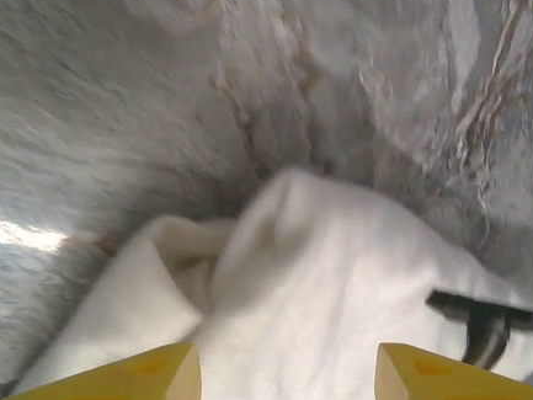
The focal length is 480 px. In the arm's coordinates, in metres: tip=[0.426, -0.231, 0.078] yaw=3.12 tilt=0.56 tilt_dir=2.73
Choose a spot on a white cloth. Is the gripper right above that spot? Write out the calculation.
White cloth: pixel (299, 287)
Spot straight below the gripper: (192, 221)
Error right in the picture ≈ 0.018 m
Error up in the picture ≈ -0.012 m
Picture right, in the arm's axes = (cos(yaw), sin(yaw)) = (cos(3.12), sin(3.12)) = (-1.000, 0.022)
Picture up, in the arm's axes = (-sin(yaw), cos(yaw)) = (-0.022, -1.000)
Move = error right · picture right + error up · picture up = 0.018 · (-1.000, 0.022) + (-0.012) · (-0.022, -1.000) = (-0.018, 0.012) m
New position = tip + move = (0.426, -0.231) + (-0.018, 0.012) = (0.408, -0.219) m
Distance to move = √((-0.018)² + 0.012²) = 0.022 m
Lined up (within 0.02 m)? 0.022 ≥ 0.02, so no
